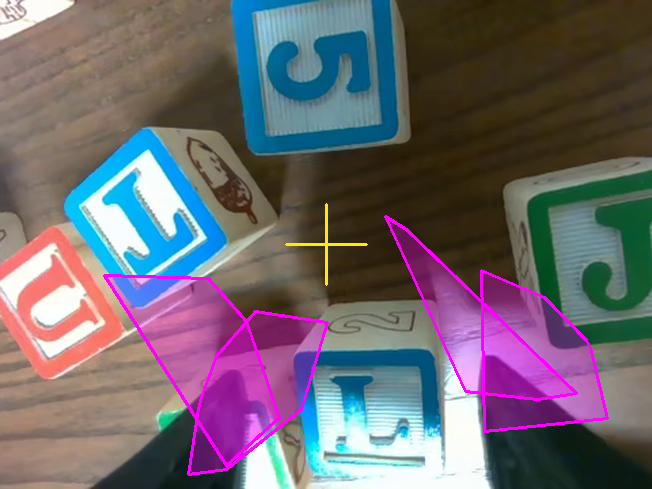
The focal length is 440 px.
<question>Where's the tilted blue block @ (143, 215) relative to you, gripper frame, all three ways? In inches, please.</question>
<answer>1.8 inches left, then 1.5 inches up, then 0.6 inches forward</answer>
